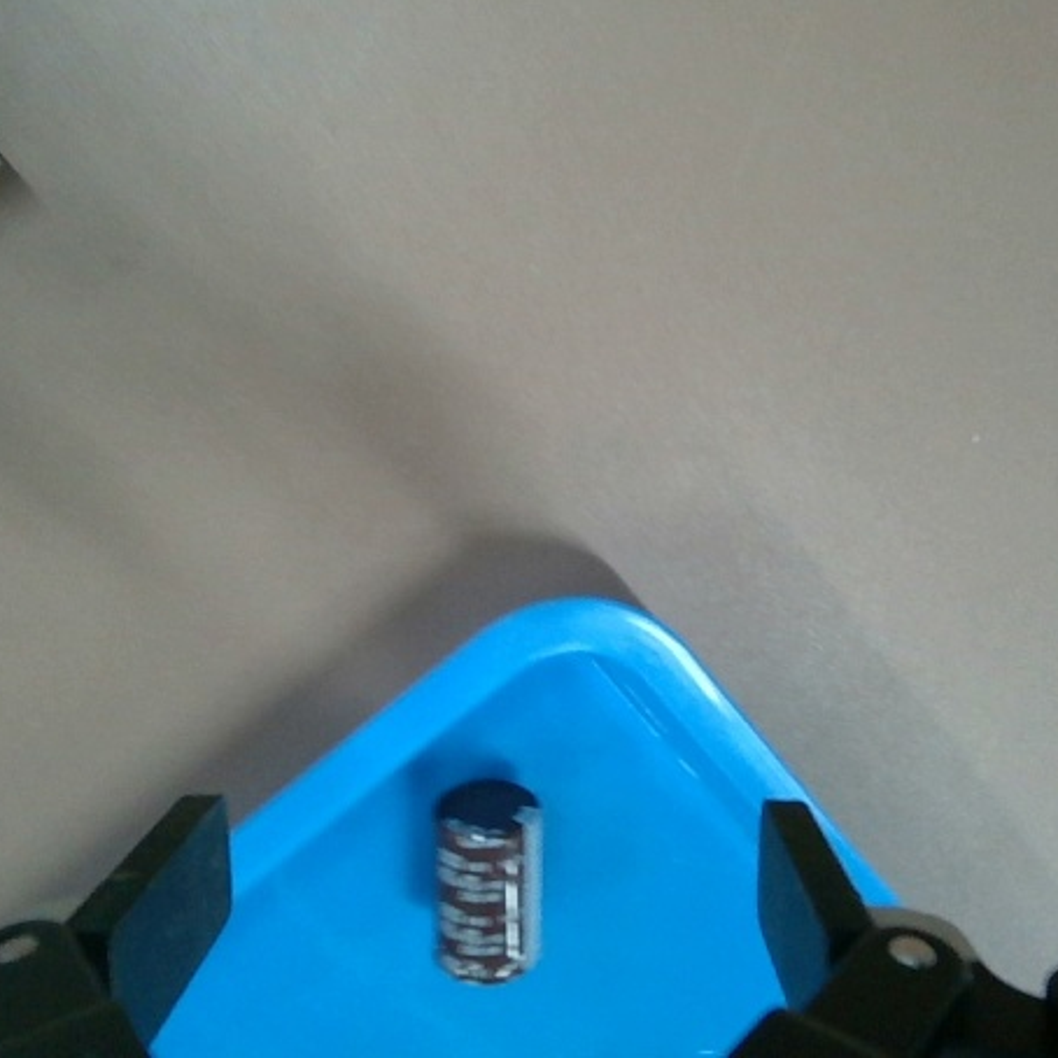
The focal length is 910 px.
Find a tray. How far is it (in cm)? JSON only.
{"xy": [697, 805], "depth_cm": 26.9}
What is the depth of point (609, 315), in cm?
23.6
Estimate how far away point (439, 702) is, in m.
0.220
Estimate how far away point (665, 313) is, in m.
0.237
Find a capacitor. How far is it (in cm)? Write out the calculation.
Position in the image: (490, 882)
Edges: (488, 779), (488, 984)
Size in the image = 984 - 779 = 205 px
Actual size ~ 5.3 cm
Distance from the camera = focal length * actual size / size in the image = 910 * 5.3 / 205 = 23.5 cm
